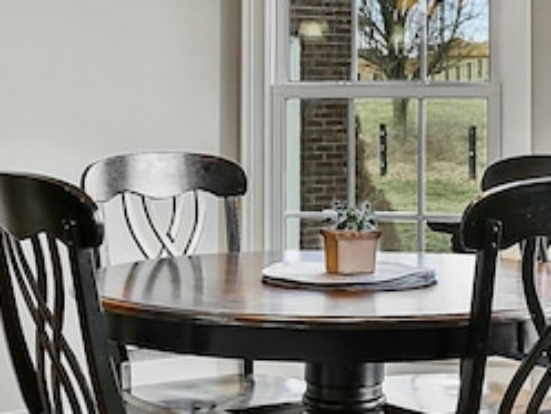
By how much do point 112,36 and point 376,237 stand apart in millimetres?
1850

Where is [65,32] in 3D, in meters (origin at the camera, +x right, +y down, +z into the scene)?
(-0.71, -0.59, 4.16)

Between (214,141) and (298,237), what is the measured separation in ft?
1.53

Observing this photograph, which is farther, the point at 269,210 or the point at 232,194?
the point at 269,210

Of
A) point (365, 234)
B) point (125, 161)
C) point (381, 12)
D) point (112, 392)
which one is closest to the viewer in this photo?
point (112, 392)

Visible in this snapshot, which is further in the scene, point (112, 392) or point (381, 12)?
point (381, 12)

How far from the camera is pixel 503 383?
13.0 ft

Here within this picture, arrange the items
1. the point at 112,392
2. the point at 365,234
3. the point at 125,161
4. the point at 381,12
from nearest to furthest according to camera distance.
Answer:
1. the point at 112,392
2. the point at 365,234
3. the point at 125,161
4. the point at 381,12

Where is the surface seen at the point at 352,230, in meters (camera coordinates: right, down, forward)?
(0.17, 0.05, 2.71)

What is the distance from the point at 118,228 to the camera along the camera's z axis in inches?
170

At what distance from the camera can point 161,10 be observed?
434 centimetres

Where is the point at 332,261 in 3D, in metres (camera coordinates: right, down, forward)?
(0.13, 0.12, 2.71)

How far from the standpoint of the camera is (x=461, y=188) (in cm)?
414

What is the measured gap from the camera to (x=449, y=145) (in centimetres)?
415

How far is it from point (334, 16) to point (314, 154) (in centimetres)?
49

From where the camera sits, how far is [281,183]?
4371 mm

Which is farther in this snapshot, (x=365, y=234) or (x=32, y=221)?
(x=365, y=234)

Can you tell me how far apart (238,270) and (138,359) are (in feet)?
5.25

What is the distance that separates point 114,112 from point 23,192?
2088 millimetres

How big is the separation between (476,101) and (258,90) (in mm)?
788

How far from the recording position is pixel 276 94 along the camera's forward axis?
4353 mm

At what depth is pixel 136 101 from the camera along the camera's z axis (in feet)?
14.2

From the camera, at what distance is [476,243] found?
6.67 feet
